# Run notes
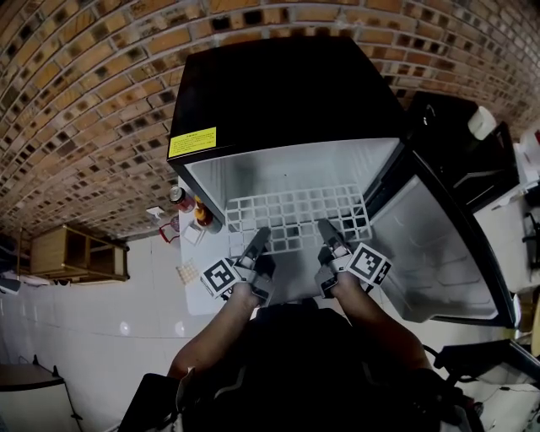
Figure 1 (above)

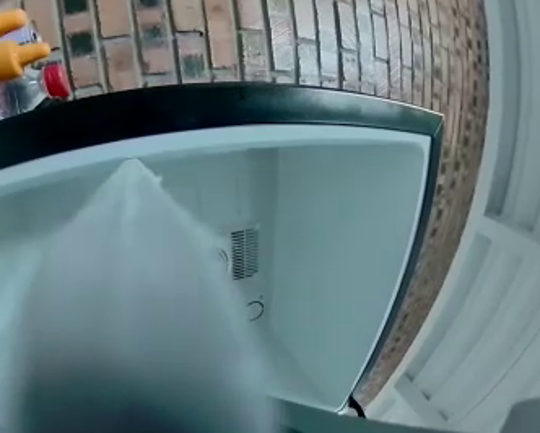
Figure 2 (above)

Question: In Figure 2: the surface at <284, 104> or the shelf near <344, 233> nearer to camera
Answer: The surface at <284, 104>

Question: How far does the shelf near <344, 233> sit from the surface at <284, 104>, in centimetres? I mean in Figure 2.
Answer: Roughly 20.5 centimetres

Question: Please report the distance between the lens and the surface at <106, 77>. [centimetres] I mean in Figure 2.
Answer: Roughly 33.3 centimetres

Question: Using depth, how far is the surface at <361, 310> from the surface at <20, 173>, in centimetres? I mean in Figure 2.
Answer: Roughly 33.9 centimetres

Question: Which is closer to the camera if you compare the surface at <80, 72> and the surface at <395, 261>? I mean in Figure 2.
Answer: The surface at <395, 261>

